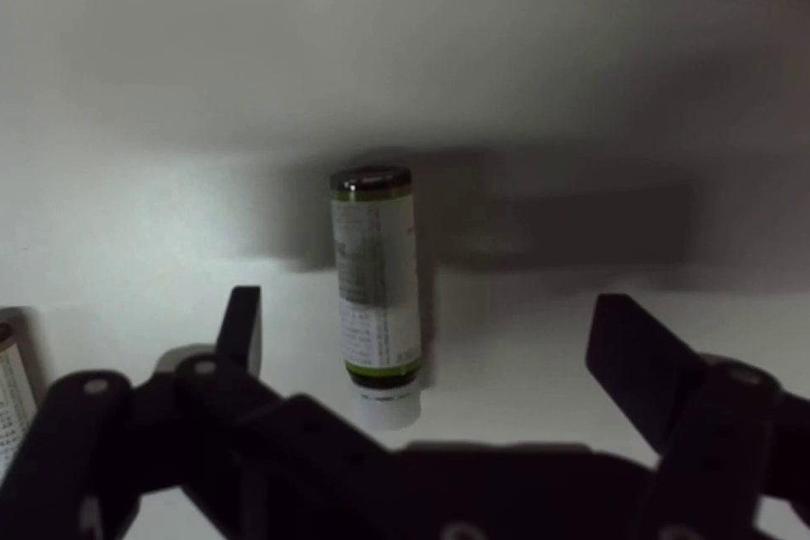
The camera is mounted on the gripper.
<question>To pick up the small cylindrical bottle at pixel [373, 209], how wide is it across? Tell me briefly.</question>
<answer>roughly 23 mm</answer>
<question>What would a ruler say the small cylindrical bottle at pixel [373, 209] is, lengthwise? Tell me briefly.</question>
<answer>Approximately 82 mm.</answer>
